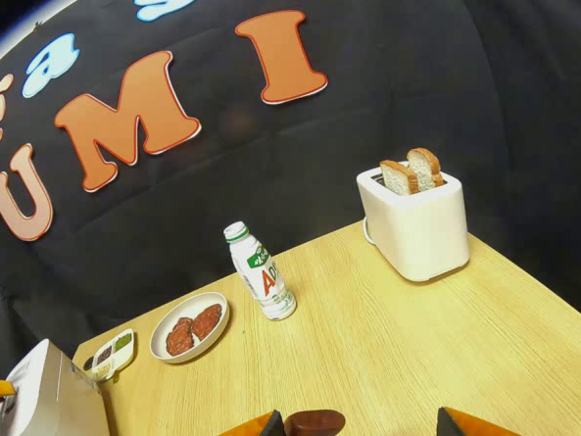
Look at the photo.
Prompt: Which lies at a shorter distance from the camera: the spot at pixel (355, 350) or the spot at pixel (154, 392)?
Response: The spot at pixel (355, 350)

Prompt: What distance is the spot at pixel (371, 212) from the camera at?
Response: Approximately 51.6 cm

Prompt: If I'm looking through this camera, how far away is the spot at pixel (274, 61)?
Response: Approximately 66.8 cm

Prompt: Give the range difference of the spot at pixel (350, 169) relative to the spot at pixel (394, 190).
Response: Approximately 31.8 cm

